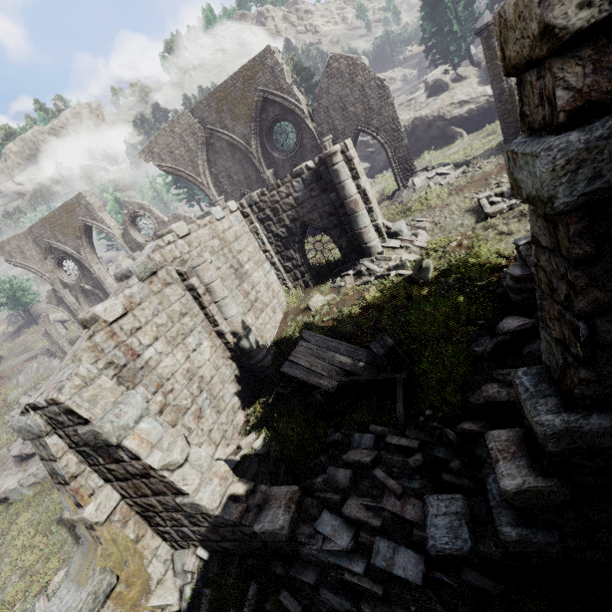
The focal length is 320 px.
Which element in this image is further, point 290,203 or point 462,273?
point 290,203

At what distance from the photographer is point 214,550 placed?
647 centimetres

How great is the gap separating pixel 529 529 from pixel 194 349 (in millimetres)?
7977

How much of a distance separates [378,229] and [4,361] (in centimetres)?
4950

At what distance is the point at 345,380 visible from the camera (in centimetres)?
801

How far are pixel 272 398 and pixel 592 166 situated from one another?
8532 millimetres

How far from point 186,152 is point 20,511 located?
1922 centimetres

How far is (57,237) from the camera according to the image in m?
24.0

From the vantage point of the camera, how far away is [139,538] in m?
6.43

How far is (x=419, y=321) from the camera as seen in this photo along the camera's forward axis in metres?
8.92

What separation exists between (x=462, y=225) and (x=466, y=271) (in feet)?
9.48

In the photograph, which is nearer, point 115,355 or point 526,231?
point 115,355

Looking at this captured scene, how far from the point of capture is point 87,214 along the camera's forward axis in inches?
892

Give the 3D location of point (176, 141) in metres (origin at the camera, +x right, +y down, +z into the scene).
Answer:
(-7.88, -10.13, 19.59)

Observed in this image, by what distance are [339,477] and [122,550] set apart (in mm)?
4307

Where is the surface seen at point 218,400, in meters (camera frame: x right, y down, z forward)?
(-2.52, 2.72, 9.31)

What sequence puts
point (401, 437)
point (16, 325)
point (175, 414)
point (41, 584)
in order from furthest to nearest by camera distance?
1. point (16, 325)
2. point (41, 584)
3. point (175, 414)
4. point (401, 437)

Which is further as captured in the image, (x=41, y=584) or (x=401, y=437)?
(x=41, y=584)

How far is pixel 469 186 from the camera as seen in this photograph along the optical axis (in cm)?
1336

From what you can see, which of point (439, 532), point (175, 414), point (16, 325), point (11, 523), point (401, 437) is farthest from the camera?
point (16, 325)

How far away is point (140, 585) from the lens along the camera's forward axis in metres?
6.20

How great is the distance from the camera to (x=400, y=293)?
10206mm

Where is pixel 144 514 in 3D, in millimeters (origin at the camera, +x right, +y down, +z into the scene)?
(-3224, 4157, 6449)
